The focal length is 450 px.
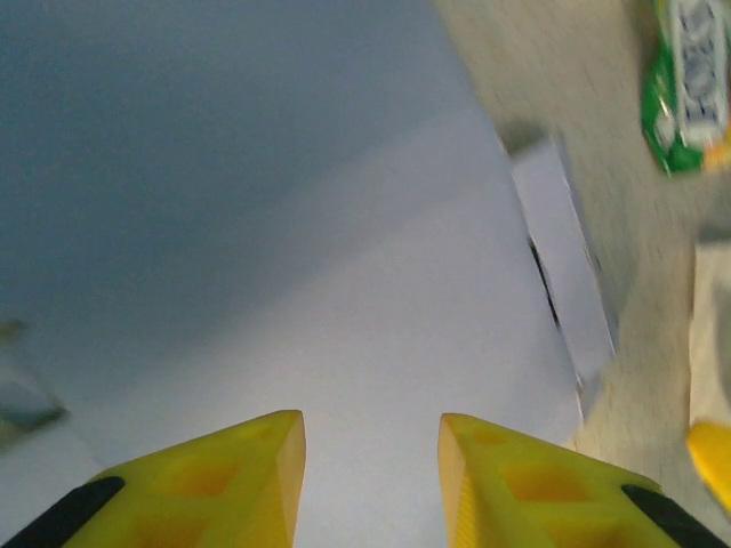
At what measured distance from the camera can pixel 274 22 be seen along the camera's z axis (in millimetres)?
188

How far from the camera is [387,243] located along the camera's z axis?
20.8 cm

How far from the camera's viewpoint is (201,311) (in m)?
0.17

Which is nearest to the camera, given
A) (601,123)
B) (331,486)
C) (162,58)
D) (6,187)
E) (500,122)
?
(6,187)

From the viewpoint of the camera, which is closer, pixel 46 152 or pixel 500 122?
pixel 46 152

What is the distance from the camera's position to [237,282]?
17.8 cm

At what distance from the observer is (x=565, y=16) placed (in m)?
0.27

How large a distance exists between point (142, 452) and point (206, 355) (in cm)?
4.1

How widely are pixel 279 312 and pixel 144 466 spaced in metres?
0.12

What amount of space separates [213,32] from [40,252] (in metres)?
0.11

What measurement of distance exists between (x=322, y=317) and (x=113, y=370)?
8.2cm

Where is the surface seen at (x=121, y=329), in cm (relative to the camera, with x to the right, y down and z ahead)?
(-8.8, 2.0, 16.0)

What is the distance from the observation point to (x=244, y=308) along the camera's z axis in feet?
0.59

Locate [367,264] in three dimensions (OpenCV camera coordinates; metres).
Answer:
(0.001, -0.004, 0.204)

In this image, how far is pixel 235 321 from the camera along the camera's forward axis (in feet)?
0.58

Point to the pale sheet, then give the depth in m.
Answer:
[344, 287], 0.198 m

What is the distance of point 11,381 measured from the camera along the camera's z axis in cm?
14.6
